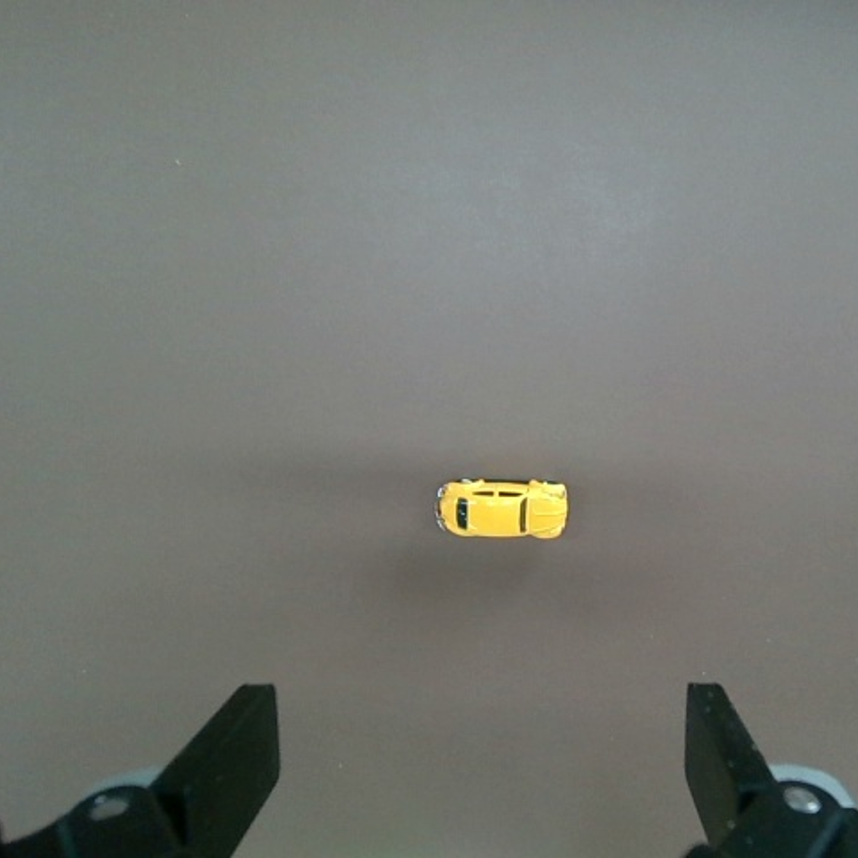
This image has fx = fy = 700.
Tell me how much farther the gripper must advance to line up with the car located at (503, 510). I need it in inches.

15.6 inches

